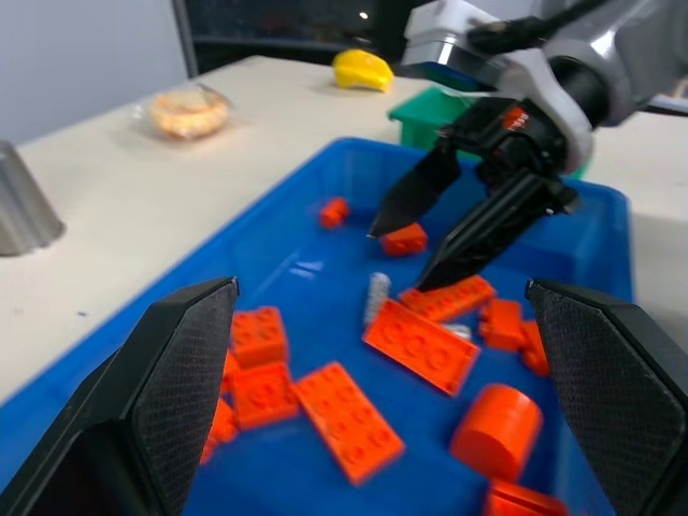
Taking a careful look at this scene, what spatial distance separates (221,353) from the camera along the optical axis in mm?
89

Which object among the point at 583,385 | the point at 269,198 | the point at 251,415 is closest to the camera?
the point at 583,385

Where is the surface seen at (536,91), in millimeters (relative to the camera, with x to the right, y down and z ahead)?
(92, -79, 197)

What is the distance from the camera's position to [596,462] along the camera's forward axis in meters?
0.074

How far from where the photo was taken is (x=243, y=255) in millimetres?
274

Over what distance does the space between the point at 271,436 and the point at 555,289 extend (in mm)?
170

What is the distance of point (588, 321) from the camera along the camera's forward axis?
78mm

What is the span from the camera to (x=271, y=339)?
241 millimetres

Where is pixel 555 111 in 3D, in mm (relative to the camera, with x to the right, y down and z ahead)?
(100, -69, 195)

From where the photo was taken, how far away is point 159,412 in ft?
0.203

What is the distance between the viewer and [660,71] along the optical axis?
0.647 feet

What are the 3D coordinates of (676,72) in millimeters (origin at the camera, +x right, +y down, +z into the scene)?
(160, -89, 199)

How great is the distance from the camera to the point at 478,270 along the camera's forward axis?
0.214 meters

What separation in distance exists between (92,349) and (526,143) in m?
0.223

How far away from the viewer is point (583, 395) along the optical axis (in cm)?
7.8

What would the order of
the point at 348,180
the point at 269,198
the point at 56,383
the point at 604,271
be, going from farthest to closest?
the point at 348,180 → the point at 269,198 → the point at 604,271 → the point at 56,383

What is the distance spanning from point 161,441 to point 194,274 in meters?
0.185

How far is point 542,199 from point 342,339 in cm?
14.0

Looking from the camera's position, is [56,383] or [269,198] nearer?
[56,383]

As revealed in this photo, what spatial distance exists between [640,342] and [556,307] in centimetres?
2.5

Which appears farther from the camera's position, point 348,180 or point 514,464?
point 348,180

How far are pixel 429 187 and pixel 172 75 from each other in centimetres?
82.9

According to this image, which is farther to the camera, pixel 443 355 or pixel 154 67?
pixel 154 67
